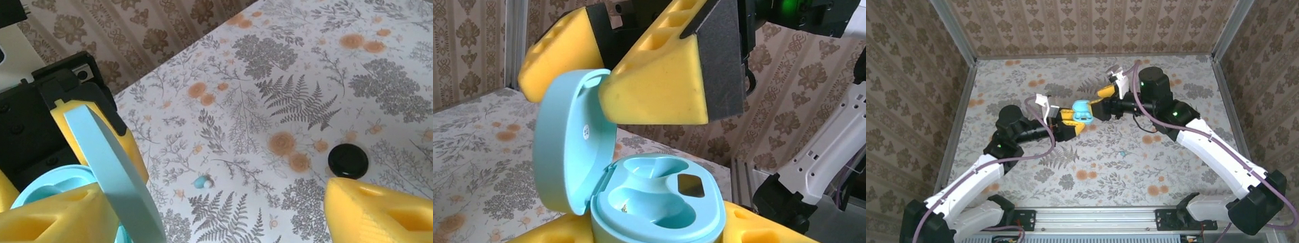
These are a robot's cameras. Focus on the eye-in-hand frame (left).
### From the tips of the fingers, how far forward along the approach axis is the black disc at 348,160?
232 mm

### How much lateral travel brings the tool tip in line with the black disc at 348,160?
167 mm right

